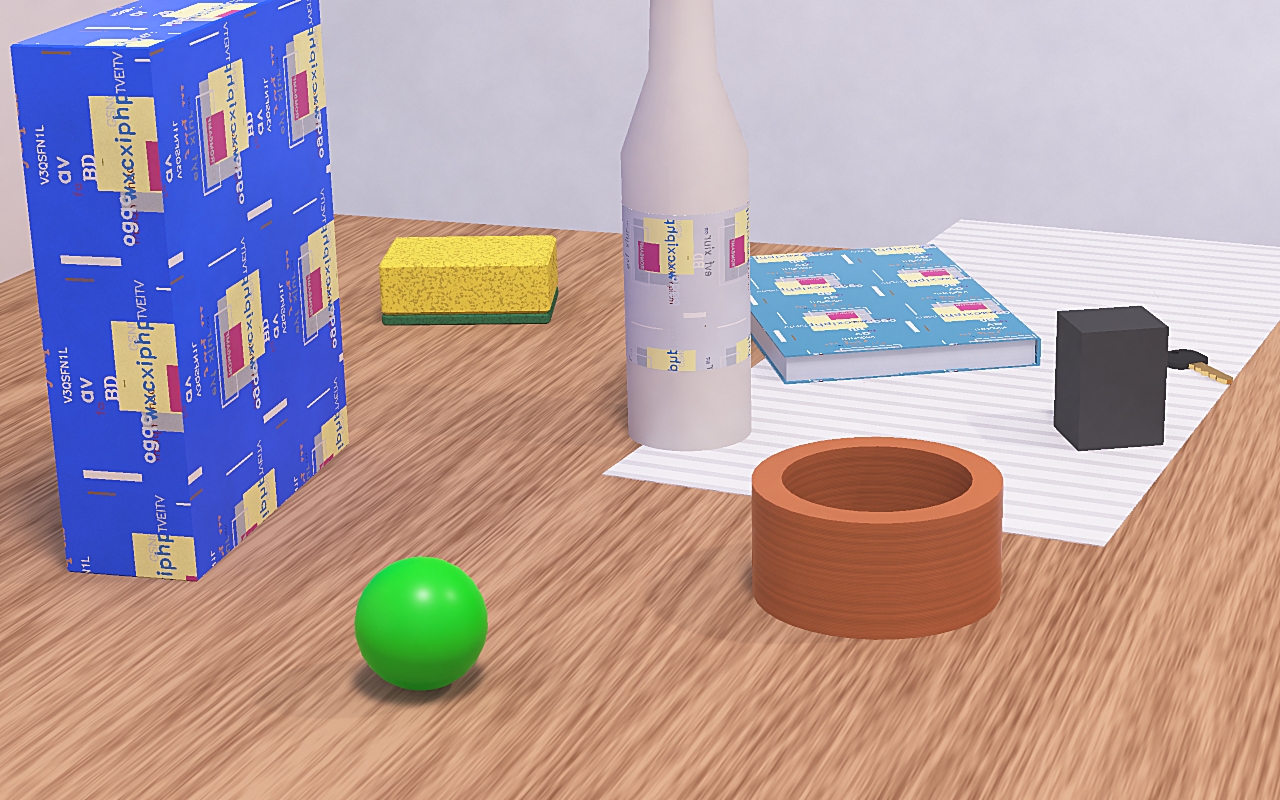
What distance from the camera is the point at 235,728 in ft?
2.780

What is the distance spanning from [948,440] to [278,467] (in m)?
0.316

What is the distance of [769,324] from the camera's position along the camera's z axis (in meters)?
1.260

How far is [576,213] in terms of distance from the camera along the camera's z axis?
5.907 feet

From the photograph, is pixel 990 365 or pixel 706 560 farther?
pixel 990 365

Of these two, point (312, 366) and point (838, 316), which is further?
point (838, 316)

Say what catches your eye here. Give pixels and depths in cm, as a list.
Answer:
- block (1110, 378): 109.4 cm
- book (879, 316): 126.9 cm

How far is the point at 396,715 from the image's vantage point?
854mm

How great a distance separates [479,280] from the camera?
4.335ft

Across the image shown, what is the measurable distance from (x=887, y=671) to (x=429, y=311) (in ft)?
1.702

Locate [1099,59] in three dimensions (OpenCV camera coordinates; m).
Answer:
(0.317, -0.235, 1.625)

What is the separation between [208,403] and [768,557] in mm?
244

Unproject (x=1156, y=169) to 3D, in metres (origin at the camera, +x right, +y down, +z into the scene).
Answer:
(0.359, -0.160, 1.635)

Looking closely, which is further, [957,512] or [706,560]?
[706,560]

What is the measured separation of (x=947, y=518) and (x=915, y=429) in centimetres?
24.4

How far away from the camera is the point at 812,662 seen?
889mm

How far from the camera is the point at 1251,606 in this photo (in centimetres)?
92.8

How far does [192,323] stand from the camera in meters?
0.960
